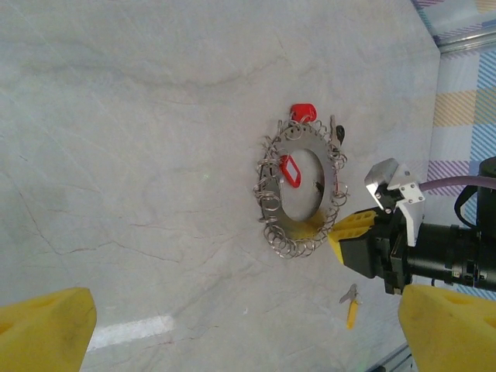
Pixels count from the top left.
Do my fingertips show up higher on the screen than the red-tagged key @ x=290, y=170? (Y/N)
N.

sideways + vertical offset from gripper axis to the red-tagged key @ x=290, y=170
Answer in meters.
Right 0.053 m and down 0.063 m.

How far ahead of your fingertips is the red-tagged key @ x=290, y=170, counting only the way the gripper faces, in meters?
0.253 m.

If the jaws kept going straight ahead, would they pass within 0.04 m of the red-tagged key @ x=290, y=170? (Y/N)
N.

